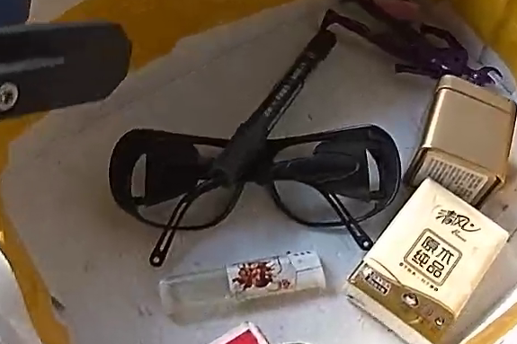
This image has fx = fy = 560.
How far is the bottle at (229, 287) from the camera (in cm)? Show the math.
Physical size ~ 8.1 cm
Edges: (162, 302), (322, 268)
Size in the image = sqrt((322 - 162)**2 + (302 - 268)**2) = 164 px
Distance = focal length * physical size / size in the image = 560 * 8.1 / 164 = 27.7 cm
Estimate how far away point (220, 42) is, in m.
0.316
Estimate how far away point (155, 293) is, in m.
0.267
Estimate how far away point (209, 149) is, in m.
0.298
